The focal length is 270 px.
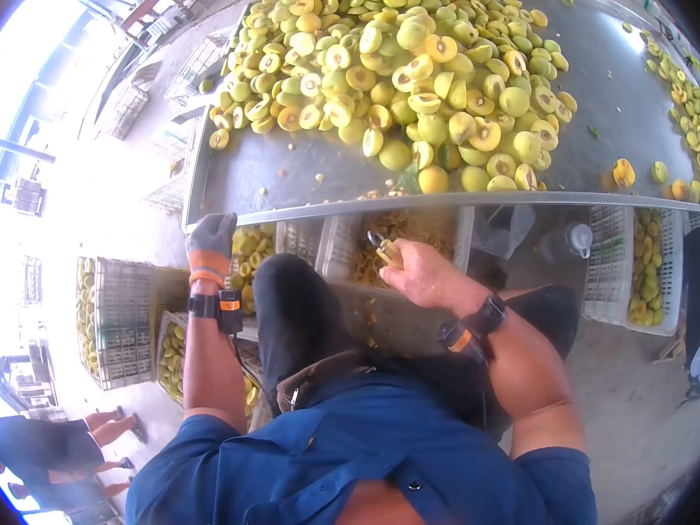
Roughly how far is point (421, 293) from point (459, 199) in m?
0.19

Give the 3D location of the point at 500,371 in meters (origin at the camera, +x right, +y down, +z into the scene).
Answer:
(0.202, 0.146, 0.299)

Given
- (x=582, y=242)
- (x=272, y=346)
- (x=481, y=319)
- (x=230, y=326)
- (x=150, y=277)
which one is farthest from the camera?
(x=150, y=277)

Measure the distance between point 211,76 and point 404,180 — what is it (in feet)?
2.75

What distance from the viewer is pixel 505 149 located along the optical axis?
416 mm

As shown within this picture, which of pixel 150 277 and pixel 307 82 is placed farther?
pixel 150 277

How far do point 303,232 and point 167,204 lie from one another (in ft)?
2.73

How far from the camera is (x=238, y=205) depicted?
60.7cm

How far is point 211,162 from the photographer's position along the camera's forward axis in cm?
65.0

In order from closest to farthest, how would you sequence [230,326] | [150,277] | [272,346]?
1. [230,326]
2. [272,346]
3. [150,277]

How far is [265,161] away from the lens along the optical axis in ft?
1.97

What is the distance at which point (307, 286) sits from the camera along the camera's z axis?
0.50m

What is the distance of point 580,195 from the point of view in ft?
1.24

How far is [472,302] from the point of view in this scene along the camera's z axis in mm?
314

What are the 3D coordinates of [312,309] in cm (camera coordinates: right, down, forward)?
(-7.0, 8.8, 50.4)

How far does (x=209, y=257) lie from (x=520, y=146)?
567 mm

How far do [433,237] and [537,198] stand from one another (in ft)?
1.48

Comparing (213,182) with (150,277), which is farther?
(150,277)

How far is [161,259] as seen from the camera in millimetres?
1199

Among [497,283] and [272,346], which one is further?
[497,283]

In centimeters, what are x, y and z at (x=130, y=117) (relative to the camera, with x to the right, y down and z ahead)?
(-209.3, -138.5, 164.2)

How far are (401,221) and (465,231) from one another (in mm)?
305

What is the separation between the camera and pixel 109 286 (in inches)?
25.85
